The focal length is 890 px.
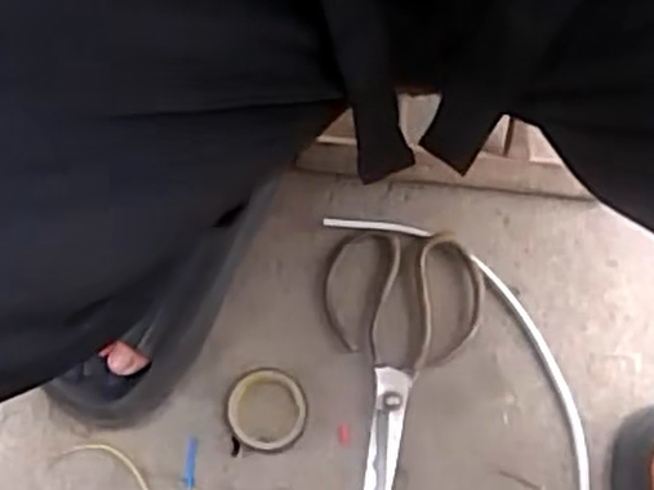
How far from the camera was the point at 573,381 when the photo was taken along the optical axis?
65.5 centimetres

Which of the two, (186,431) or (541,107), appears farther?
(186,431)

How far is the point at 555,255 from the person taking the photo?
685mm

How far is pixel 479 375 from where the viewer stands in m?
0.655

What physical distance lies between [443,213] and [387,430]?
169mm

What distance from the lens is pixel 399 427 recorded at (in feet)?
2.091

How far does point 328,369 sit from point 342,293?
5.8 cm

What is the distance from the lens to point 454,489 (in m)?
0.632

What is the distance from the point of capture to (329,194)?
0.696 m

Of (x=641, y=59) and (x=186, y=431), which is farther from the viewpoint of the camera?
(x=186, y=431)

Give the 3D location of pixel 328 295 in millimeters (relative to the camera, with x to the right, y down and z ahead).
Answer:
(1, 38, 670)

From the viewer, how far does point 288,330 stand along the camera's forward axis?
666mm

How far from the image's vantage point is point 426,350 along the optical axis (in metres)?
0.657

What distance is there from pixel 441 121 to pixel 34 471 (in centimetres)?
38.2

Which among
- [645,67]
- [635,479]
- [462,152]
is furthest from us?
[635,479]

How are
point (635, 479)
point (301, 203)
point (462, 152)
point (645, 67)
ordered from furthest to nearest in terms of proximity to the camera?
1. point (301, 203)
2. point (635, 479)
3. point (462, 152)
4. point (645, 67)

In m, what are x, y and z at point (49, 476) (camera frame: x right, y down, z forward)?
(-0.198, 0.166, 0.629)

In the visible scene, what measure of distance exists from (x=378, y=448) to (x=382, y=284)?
0.391 feet

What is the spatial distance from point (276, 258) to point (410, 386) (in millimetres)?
138

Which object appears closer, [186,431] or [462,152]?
[462,152]

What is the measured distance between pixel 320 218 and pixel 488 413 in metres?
0.188

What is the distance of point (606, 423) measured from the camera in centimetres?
64.5

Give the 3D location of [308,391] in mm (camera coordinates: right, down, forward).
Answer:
(-13, 106, 650)
